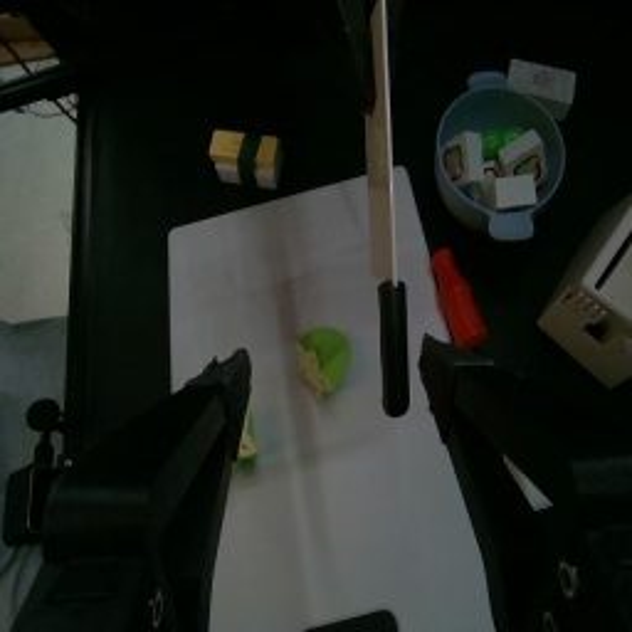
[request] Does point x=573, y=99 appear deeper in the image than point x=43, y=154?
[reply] Nope
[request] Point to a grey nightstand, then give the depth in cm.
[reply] I don't see any grey nightstand in this image.
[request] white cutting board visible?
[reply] Yep
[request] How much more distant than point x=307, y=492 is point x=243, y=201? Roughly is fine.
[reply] By about 11cm.
